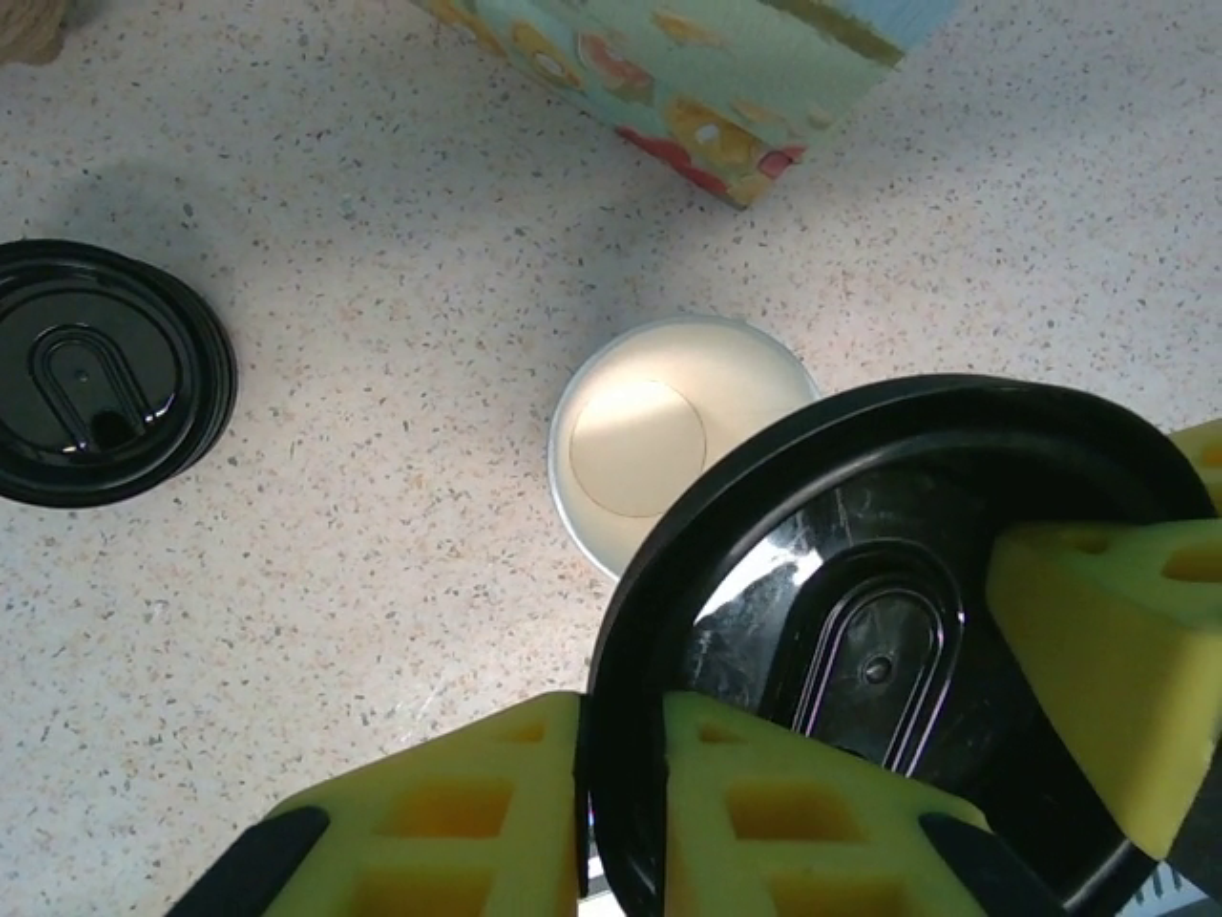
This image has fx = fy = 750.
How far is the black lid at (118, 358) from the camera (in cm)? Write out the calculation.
Physical span ≈ 8.4 cm
Edges: (118, 256), (118, 499)
Apparent span = 499 - 256 = 243 px
Depth = focal length · physical span / apparent span = 750 · 8.4 / 243 = 25.9 cm
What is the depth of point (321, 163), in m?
0.311
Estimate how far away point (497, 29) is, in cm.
29.2
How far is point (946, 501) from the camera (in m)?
0.106
